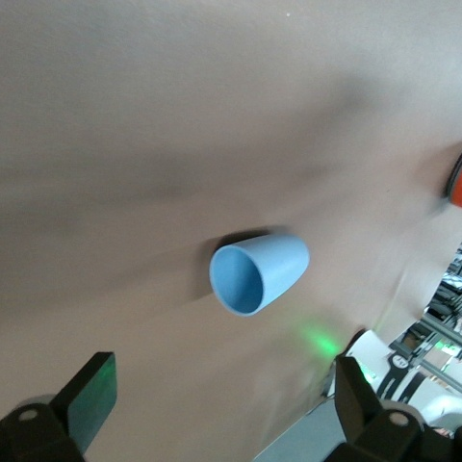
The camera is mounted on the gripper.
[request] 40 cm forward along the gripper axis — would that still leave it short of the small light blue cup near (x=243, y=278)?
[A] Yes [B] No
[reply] [B] No
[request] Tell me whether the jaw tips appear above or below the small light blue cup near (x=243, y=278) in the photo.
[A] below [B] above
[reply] [A] below
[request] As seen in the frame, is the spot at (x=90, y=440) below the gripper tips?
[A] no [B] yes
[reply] [B] yes
